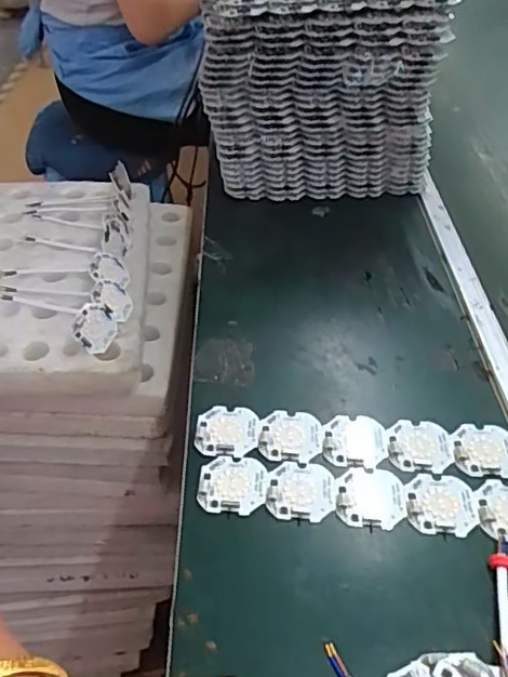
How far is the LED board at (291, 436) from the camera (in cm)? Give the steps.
Opposite edges: (258, 437), (324, 437)
Physical span ≈ 5.0 cm
Apparent span = 324 − 258 = 66 px
Focal length ≈ 620 px
Distance from the camera = focal length × physical span / apparent span = 620 × 5.0 / 66 = 47.0 cm
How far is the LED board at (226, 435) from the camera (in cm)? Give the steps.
Opposite edges: (194, 432), (259, 432)
Physical span ≈ 4.9 cm
Apparent span = 259 − 194 = 65 px
Distance from the camera = focal length × physical span / apparent span = 620 × 4.9 / 65 = 46.7 cm
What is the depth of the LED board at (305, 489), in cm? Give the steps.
Opposite edges: (266, 492), (336, 492)
Physical span ≈ 4.9 cm
Apparent span = 336 − 266 = 70 px
Distance from the camera = focal length × physical span / apparent span = 620 × 4.9 / 70 = 43.4 cm
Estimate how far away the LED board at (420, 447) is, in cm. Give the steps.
Opposite edges: (388, 446), (452, 446)
Physical span ≈ 4.8 cm
Apparent span = 452 − 388 = 64 px
Distance from the camera = focal length × physical span / apparent span = 620 × 4.8 / 64 = 46.5 cm
